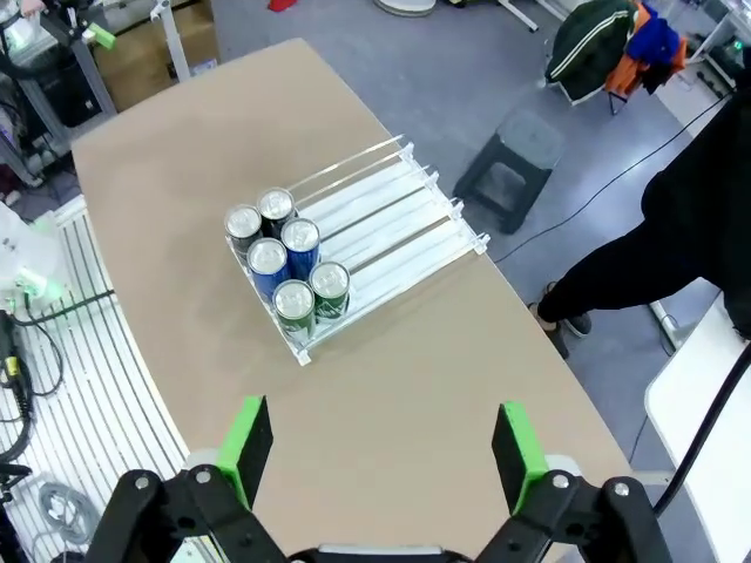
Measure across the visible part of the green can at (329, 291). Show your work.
True size ≈ 4.4 cm
Edge pixels: (313, 291), (349, 291)
Size in pixels = 349 - 313 = 36 px
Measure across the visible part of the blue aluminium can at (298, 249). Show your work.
True size ≈ 4.2 cm
Edge pixels: (286, 249), (318, 249)
Size in pixels = 318 - 286 = 32 px
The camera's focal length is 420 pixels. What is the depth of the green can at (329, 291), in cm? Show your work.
Depth = focal length × true size / size in pixels = 420 × 4.4 / 36 = 51.3 cm
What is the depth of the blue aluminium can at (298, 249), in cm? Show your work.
Depth = focal length × true size / size in pixels = 420 × 4.2 / 32 = 55.1 cm
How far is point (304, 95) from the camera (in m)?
0.815
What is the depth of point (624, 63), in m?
1.683
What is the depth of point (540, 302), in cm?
172.5
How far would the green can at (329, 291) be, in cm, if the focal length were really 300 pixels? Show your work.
Depth = focal length × true size / size in pixels = 300 × 4.4 / 36 = 36.7 cm
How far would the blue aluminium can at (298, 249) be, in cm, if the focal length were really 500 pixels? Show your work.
Depth = focal length × true size / size in pixels = 500 × 4.2 / 32 = 65.6 cm
